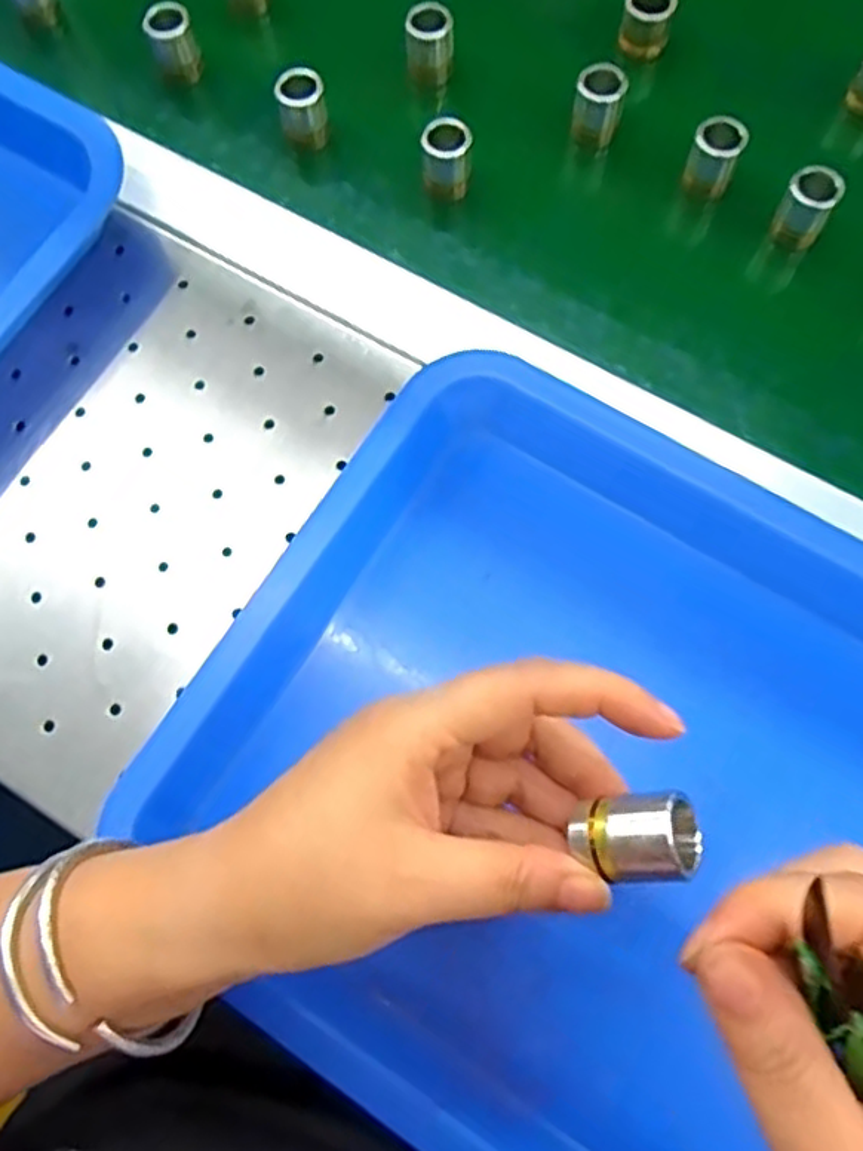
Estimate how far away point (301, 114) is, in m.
0.411
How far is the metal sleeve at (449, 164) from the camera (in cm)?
41.1
